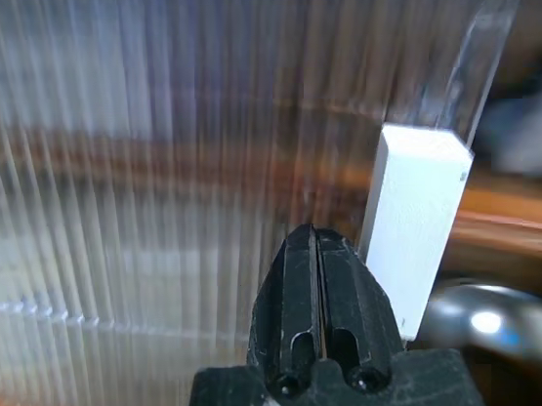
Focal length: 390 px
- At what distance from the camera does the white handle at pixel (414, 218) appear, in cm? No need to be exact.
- around 10 centimeters
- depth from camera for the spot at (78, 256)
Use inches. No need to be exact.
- around 7 inches
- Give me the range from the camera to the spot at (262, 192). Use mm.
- around 148 millimeters
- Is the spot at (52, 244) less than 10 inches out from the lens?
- yes
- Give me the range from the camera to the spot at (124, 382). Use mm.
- around 206 millimeters
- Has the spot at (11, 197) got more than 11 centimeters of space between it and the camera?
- yes
